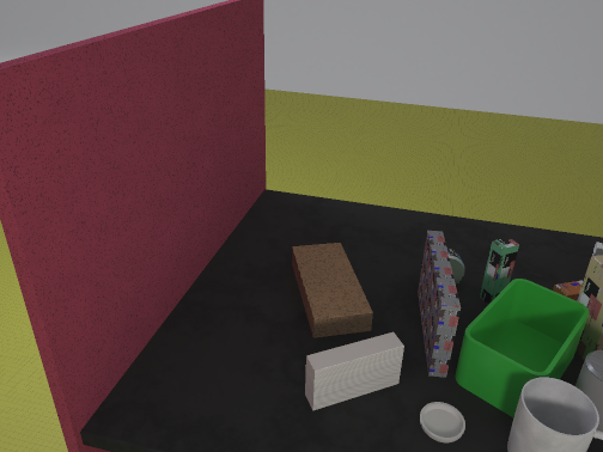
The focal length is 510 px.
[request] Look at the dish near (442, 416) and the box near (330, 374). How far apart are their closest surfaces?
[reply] 6.1 centimetres.
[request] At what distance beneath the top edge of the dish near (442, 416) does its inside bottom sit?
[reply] 0.9 centimetres.
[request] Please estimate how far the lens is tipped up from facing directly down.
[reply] 59 degrees.
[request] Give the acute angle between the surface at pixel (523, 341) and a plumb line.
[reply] 90 degrees.
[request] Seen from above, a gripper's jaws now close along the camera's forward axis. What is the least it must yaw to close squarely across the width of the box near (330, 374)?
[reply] 21 degrees.
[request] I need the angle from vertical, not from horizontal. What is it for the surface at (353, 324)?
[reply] 0 degrees.
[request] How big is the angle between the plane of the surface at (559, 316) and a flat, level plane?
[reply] 90 degrees.
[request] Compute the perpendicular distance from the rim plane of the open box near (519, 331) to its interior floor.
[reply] 9.1 centimetres.
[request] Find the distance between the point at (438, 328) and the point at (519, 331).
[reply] 23.9 centimetres.
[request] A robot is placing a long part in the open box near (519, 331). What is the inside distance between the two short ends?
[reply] 20.8 centimetres.
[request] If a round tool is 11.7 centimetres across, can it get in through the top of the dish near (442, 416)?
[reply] No.
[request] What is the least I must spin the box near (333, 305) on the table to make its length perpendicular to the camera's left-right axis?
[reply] 11 degrees.
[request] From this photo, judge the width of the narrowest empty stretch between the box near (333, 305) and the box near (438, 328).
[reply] 9.6 centimetres.
